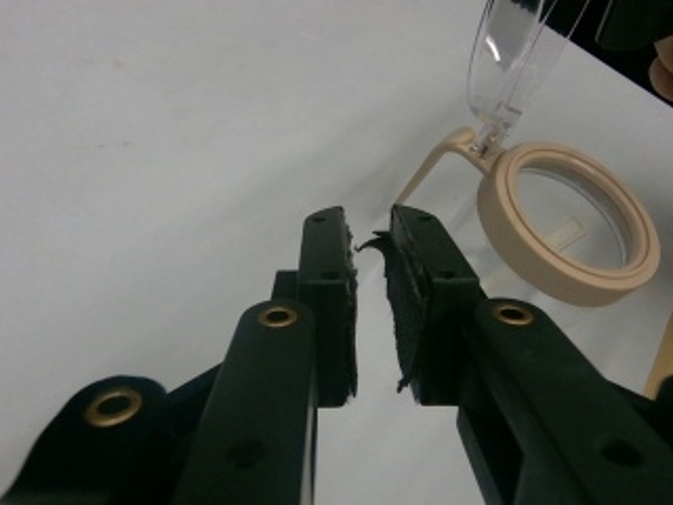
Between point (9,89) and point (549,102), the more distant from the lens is point (549,102).
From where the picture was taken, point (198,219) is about 25 centimeters away.
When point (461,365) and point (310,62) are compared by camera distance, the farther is point (310,62).
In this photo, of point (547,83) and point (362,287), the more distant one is point (547,83).
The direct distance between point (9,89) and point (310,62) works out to 20 centimeters.
